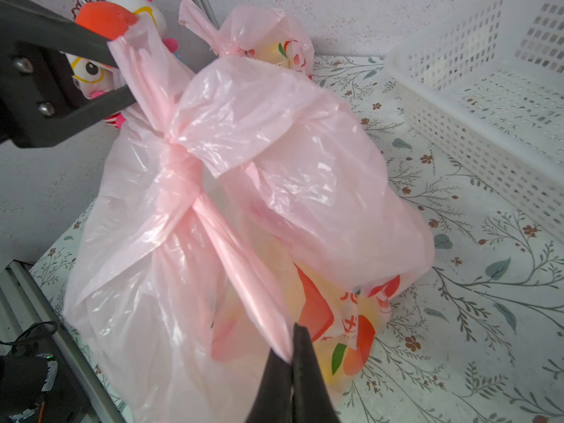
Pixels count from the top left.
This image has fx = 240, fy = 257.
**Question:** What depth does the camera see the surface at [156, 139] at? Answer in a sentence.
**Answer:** It's 4.4 inches away.

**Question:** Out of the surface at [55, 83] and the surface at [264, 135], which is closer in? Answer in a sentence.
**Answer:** The surface at [264, 135] is closer.

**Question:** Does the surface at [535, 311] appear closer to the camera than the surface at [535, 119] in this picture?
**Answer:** yep

